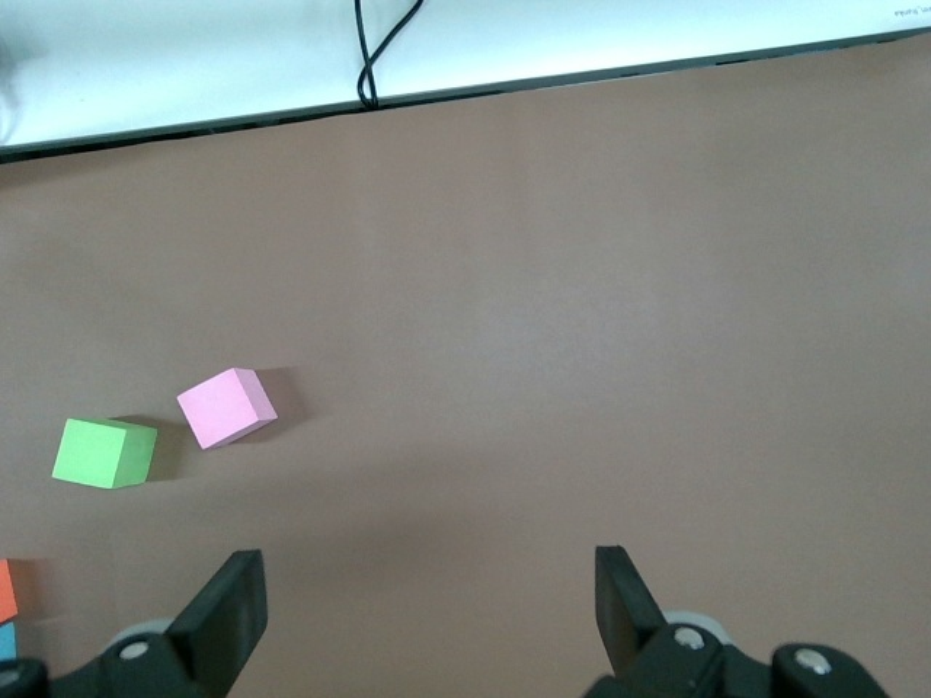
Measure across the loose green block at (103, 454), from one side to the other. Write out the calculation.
Physical size ≈ 6.6 cm
Opposite edges: (98, 487), (110, 420)
Size in the image = √((110 - 98)² + (487 - 420)²) = 68 px
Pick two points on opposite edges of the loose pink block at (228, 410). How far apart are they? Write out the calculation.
Physical size ≈ 6.5 cm
Opposite edges: (212, 378), (242, 437)
Size in the image = √((242 - 212)² + (437 - 378)²) = 66 px
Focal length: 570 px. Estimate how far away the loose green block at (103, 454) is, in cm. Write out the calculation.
Depth = focal length · physical size / size in the image = 570 · 6.6 / 68 = 55.3 cm
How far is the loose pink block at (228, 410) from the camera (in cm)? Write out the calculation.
Depth = focal length · physical size / size in the image = 570 · 6.5 / 66 = 56.1 cm
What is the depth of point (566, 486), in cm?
60.3
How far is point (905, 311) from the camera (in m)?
0.618
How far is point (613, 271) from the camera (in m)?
0.622
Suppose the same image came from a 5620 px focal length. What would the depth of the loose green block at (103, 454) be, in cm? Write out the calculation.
Depth = focal length · physical size / size in the image = 5620 · 6.6 / 68 = 545.5 cm
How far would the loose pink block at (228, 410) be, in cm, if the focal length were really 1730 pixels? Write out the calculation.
Depth = focal length · physical size / size in the image = 1730 · 6.5 / 66 = 170.4 cm
